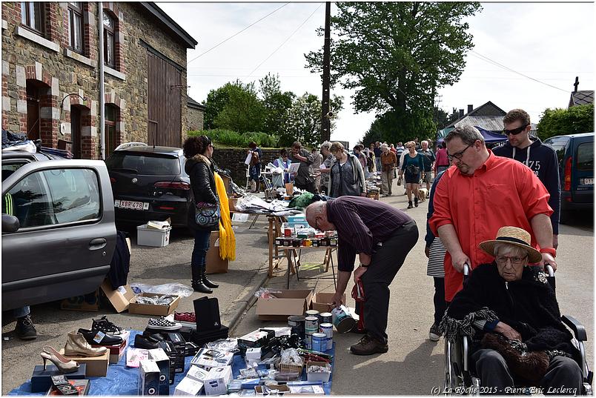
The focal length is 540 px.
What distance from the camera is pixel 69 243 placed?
17.7 ft

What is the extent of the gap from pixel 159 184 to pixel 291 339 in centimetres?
590

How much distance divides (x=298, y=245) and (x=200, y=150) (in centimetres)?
185

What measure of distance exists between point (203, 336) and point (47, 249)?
170 centimetres

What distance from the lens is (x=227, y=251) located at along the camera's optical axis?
8.44 meters

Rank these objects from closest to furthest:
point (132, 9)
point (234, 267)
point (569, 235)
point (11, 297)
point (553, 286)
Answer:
point (553, 286) < point (11, 297) < point (234, 267) < point (569, 235) < point (132, 9)

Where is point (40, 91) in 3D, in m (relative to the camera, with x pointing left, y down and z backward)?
(6.11, -2.55, -12.85)

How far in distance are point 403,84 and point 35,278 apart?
43.9 meters

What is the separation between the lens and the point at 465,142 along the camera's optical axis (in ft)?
13.9

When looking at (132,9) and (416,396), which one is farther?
(132,9)

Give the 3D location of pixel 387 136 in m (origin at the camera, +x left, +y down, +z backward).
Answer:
(-7.92, -5.59, -48.06)

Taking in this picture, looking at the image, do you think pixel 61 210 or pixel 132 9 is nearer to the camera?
pixel 61 210

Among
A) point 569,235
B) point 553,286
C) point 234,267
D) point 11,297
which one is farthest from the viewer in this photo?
point 569,235

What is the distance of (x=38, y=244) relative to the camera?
5.09m

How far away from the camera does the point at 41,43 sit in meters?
12.3

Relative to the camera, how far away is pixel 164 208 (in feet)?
33.7

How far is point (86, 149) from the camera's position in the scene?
1524 cm

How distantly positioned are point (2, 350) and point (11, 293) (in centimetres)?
61

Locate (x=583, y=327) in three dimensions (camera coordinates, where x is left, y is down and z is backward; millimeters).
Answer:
(-1886, 854, -3588)

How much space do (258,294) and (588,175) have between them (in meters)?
10.0

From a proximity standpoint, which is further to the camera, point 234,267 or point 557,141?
point 557,141

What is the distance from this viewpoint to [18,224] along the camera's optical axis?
187 inches

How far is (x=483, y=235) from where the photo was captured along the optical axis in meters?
4.11
